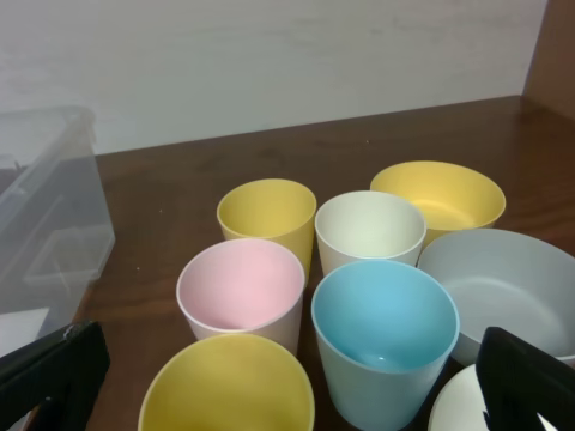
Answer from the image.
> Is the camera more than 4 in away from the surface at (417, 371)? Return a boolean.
true
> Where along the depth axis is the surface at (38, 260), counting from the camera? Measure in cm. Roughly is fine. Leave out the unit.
27
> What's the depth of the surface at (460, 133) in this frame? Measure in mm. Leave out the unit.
569
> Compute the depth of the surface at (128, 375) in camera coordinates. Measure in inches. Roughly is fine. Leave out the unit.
11
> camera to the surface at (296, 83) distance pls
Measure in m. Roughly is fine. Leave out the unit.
0.59
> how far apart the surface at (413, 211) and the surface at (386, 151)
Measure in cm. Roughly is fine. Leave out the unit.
27
